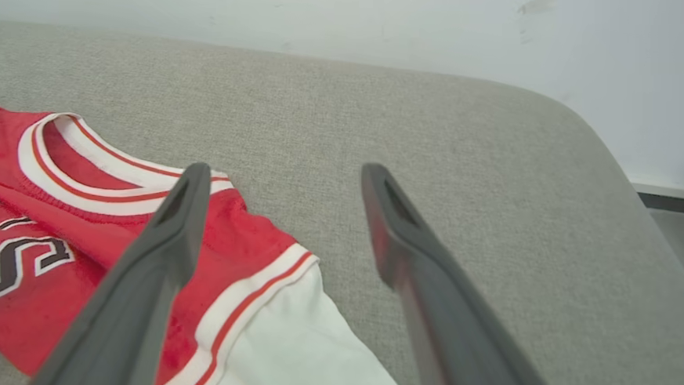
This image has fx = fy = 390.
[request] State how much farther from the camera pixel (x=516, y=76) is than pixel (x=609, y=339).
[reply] Relative to the camera, pixel (x=516, y=76) is deeper than pixel (x=609, y=339) by 383 millimeters.
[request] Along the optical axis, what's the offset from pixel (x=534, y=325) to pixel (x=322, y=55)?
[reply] Behind pixel (x=534, y=325), at a greater camera distance, sits pixel (x=322, y=55), by 364 millimeters.
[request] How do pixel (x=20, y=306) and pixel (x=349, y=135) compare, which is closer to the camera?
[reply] In the depth comparison of pixel (x=20, y=306) and pixel (x=349, y=135), the closer one is pixel (x=20, y=306).
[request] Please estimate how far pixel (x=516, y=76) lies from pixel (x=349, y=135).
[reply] Going straight from pixel (x=516, y=76) to pixel (x=349, y=135) covers 438 millimeters.
